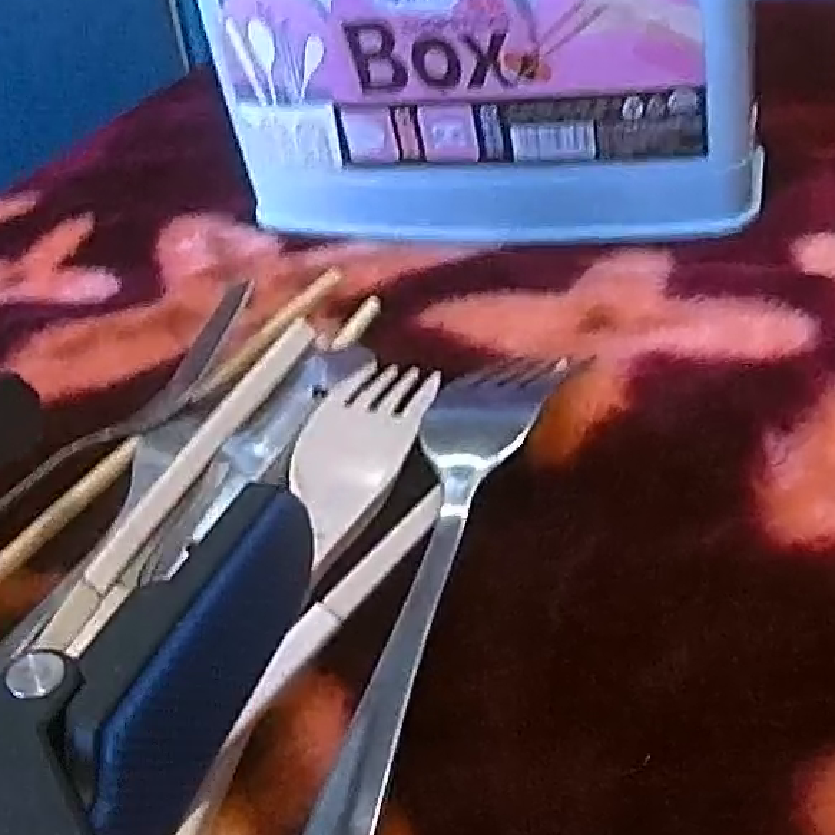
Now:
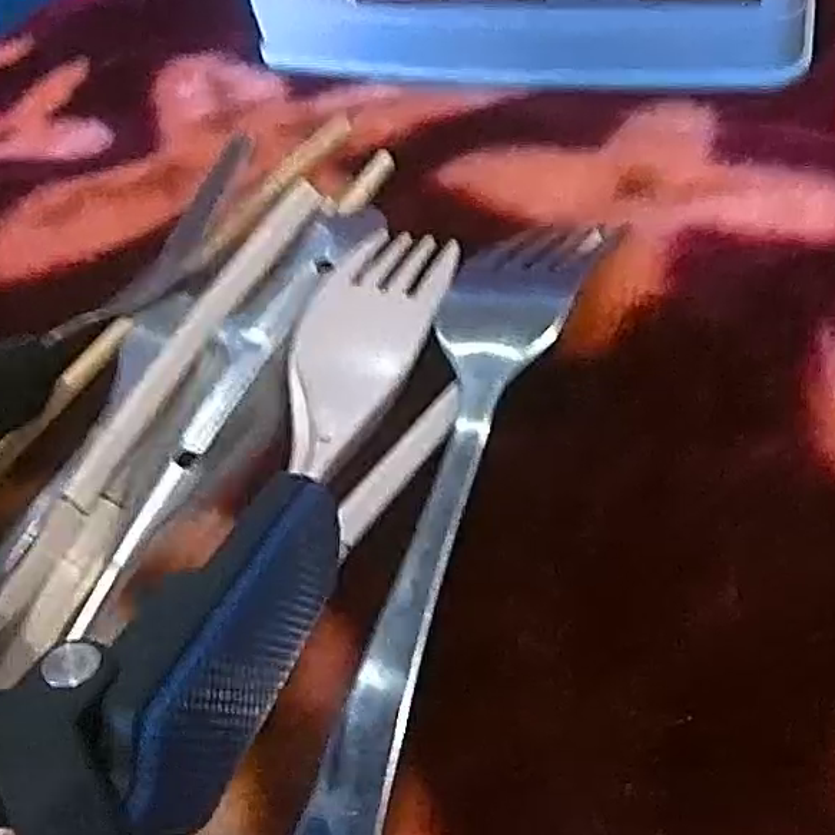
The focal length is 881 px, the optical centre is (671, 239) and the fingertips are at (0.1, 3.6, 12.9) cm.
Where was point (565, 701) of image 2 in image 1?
[534, 750]
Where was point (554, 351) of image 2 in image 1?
[524, 455]
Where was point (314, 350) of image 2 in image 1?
[310, 462]
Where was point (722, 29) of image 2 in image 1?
[674, 182]
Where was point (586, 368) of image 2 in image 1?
[552, 473]
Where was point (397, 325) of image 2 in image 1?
[384, 441]
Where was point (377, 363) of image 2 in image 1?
[367, 474]
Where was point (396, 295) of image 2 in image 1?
[383, 415]
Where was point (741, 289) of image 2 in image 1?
[692, 401]
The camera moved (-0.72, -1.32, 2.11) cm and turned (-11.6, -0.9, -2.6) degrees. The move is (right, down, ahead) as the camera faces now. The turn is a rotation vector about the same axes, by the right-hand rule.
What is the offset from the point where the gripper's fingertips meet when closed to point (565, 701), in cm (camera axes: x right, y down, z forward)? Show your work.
Match in image 1: (534, 750)
Lens distortion: too large to triangulate
Depth ≈ 11.5 cm
Right of the camera ≈ -1.5 cm
Down from the camera ≈ 6.7 cm
Offset = (right, down, depth) − fingertips = (-1.5, 6.7, 11.5) − (0.1, 3.6, 12.9) = (-1.6, 3.1, -1.4) cm
Would closing now pinch that exact spot? no
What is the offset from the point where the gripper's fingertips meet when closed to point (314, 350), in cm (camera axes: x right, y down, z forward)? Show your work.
Match in image 1: (310, 462)
Lens distortion: too large to triangulate
Depth ≈ 16.0 cm
Right of the camera ≈ -6.9 cm
Down from the camera ≈ 2.2 cm
Offset = (right, down, depth) − fingertips = (-6.9, 2.2, 16.0) − (0.1, 3.6, 12.9) = (-7.0, -1.4, 3.1) cm
Would closing now pinch that exact spot? no
